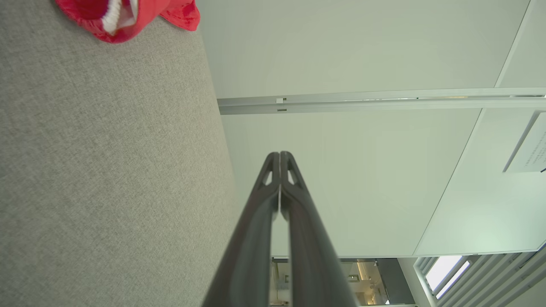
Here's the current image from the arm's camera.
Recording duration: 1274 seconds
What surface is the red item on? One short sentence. It is on a plain grey surface that looks like carpet.
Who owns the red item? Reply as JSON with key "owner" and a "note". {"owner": null, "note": "The photo can't show who owns it."}
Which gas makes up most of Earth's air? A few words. Nitrogen, about 78 percent
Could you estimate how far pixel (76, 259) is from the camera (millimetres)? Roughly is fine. 136
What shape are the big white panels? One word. Rectangular
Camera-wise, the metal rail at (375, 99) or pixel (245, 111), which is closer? metal rail at (375, 99)
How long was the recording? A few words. 1274 seconds
